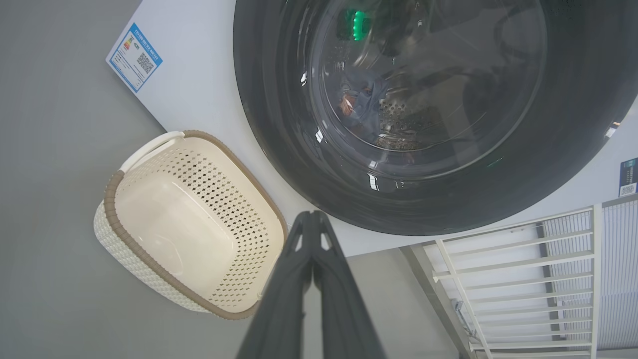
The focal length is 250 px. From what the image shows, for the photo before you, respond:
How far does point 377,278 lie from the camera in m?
1.01

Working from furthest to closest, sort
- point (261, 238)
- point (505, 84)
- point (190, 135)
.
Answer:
point (261, 238)
point (190, 135)
point (505, 84)

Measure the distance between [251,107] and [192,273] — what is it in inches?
12.32

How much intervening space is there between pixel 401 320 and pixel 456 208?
95.3 centimetres

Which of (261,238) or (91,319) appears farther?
(261,238)

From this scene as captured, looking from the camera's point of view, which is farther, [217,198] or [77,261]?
[217,198]

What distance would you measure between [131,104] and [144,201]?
0.19 meters

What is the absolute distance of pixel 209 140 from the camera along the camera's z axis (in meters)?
0.40

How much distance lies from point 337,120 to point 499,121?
0.22m

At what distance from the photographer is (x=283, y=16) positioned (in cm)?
27.8

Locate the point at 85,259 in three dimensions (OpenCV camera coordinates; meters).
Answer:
(-0.315, 0.115, 0.311)

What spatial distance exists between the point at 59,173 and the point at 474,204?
57.9cm

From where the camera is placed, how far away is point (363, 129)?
15.63 inches

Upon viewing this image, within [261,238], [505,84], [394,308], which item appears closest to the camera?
[505,84]

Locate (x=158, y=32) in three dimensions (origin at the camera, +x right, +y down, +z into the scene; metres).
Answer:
(-0.241, -0.211, 0.349)

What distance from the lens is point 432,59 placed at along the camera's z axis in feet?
0.97

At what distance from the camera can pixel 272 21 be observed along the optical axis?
0.919 feet

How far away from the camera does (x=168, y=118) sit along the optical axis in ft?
1.44

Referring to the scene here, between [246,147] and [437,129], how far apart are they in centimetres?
30.9

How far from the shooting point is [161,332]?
1.148ft

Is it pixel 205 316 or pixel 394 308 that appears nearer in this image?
pixel 205 316

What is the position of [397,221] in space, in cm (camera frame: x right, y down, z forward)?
(12.3, 7.6, 38.4)

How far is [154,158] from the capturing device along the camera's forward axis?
0.35 m
